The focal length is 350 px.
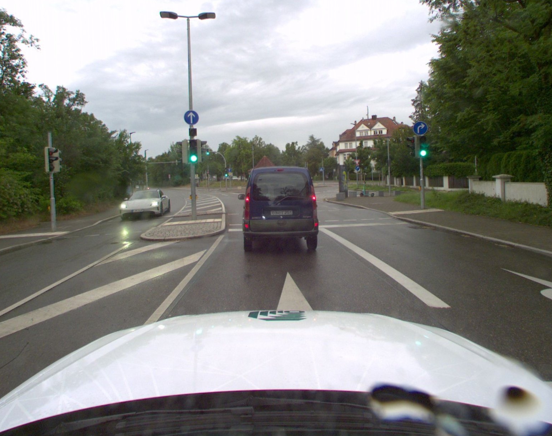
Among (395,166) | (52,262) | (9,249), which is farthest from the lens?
(395,166)

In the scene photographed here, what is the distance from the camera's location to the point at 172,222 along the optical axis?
13692mm

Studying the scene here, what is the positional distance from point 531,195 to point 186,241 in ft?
35.5

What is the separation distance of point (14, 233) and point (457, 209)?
682 inches

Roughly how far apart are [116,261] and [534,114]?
444 inches

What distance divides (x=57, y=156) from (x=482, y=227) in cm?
1486

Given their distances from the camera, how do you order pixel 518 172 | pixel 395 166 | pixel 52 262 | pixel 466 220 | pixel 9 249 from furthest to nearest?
pixel 395 166, pixel 518 172, pixel 466 220, pixel 9 249, pixel 52 262

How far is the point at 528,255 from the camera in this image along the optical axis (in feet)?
21.8

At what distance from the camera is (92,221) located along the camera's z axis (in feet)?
53.4

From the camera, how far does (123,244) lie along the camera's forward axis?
9369mm

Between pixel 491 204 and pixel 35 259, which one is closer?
pixel 35 259

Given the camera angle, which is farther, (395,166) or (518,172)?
(395,166)

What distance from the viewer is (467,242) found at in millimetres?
8018

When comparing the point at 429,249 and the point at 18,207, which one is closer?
the point at 429,249

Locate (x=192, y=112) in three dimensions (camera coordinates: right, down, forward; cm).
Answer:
(-335, -421, 1344)

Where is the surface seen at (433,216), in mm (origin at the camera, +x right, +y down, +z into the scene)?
(5510, -98, 12278)

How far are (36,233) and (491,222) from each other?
15.6 m

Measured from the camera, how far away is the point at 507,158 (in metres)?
12.7

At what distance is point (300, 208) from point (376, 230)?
3.75 metres

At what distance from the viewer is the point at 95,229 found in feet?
45.1

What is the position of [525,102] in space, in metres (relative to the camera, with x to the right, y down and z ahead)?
(9.36, -4.29, 12.72)

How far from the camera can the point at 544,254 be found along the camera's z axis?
6771 mm

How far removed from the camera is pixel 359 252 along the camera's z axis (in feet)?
23.4
